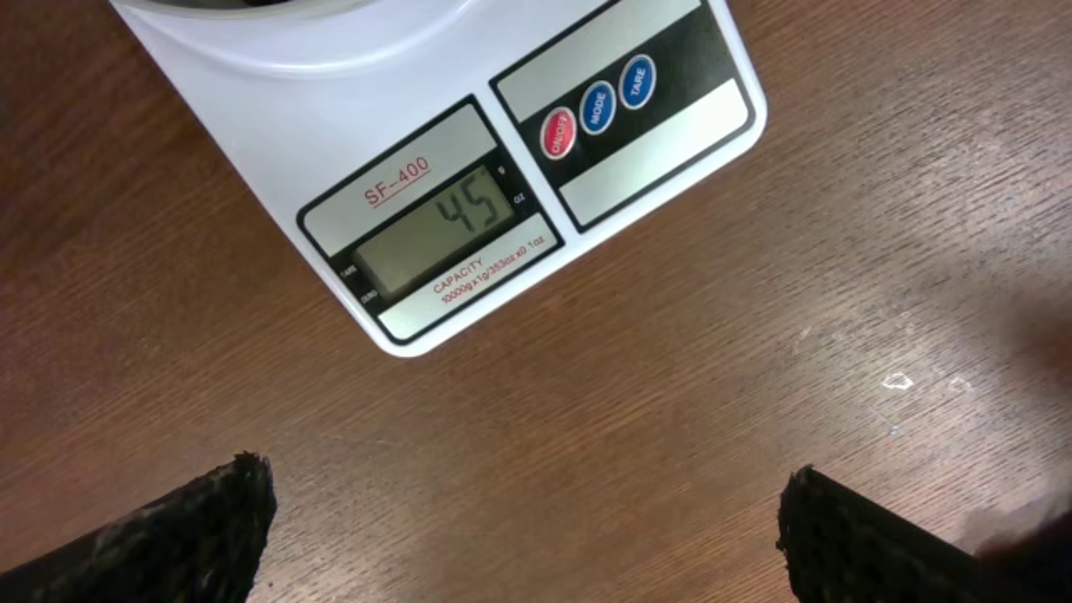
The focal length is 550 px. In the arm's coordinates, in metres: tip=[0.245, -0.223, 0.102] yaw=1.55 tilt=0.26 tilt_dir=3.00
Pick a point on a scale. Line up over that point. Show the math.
Scale: pixel (453, 134)
Spot straight below the gripper: (525, 332)
Gap right in the picture ≈ -0.023 m
Gap up in the picture ≈ 0.070 m
Picture right, in the arm's axes = (cos(yaw), sin(yaw)) = (cos(1.55), sin(1.55)) = (0.021, 1.000)
Picture up, in the arm's axes = (-sin(yaw), cos(yaw)) = (-1.000, 0.021)
Move = gap right × picture right + gap up × picture up = -0.023 × (0.021, 1.000) + 0.070 × (-1.000, 0.021) = (-0.070, -0.022) m
Goal = tip + move = (0.245, -0.223) + (-0.070, -0.022) = (0.175, -0.245) m
Length of the move = √((-0.070)² + (-0.022)²) = 0.073 m
Lined up to begin with (within 0.02 m)? 0.073 ≥ 0.02, so no
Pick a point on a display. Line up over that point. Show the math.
Display: pixel (463, 211)
Spot straight below the gripper: (525, 332)
Gap right in the picture ≈ -0.021 m
Gap up in the picture ≈ 0.046 m
Picture right, in the arm's axes = (cos(yaw), sin(yaw)) = (cos(1.55), sin(1.55)) = (0.021, 1.000)
Picture up, in the arm's axes = (-sin(yaw), cos(yaw)) = (-1.000, 0.021)
Move = gap right × picture right + gap up × picture up = -0.021 × (0.021, 1.000) + 0.046 × (-1.000, 0.021) = (-0.046, -0.020) m
Goal = tip + move = (0.245, -0.223) + (-0.046, -0.020) = (0.199, -0.243) m
Length of the move = √((-0.046)² + (-0.020)²) = 0.050 m
Lined up to begin with (within 0.02 m)? 0.050 ≥ 0.02, so no
